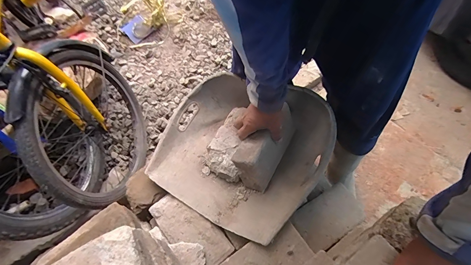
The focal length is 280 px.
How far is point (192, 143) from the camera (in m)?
0.625
